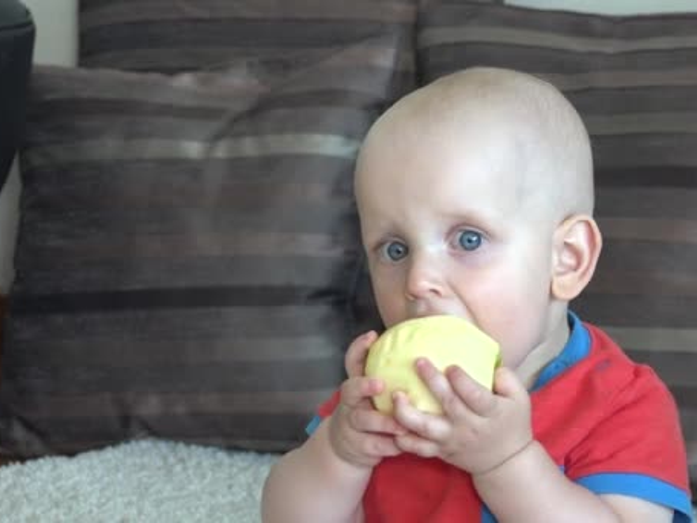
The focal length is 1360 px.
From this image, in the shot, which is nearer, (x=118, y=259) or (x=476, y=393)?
(x=476, y=393)

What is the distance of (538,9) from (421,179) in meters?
0.86

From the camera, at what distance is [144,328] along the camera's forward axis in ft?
5.57

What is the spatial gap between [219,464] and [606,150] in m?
0.60

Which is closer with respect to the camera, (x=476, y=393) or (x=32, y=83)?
(x=476, y=393)

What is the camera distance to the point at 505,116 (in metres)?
0.95

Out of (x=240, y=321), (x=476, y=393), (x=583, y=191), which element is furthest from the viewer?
(x=240, y=321)

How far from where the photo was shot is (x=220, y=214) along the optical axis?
1.68 m

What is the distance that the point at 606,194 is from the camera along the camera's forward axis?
5.04 feet

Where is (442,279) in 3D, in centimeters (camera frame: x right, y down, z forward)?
(6, 1, 93)

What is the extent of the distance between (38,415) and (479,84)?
38.2 inches

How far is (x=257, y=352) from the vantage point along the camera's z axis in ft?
5.45

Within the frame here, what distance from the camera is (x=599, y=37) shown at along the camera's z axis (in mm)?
1656

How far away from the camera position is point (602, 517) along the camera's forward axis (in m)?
0.92

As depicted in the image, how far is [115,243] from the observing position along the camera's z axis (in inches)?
67.6

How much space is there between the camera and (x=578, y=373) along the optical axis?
101 centimetres

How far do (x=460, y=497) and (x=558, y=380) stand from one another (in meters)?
0.12

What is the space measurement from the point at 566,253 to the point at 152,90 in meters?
0.92

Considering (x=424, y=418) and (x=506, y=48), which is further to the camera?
(x=506, y=48)

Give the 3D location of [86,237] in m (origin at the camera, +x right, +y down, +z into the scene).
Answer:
(-0.33, -0.03, 1.74)

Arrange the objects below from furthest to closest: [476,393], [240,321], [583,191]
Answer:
[240,321], [583,191], [476,393]

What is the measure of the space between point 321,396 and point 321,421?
581mm

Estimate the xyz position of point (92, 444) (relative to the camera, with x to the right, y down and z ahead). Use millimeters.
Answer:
(-325, 232, 1729)
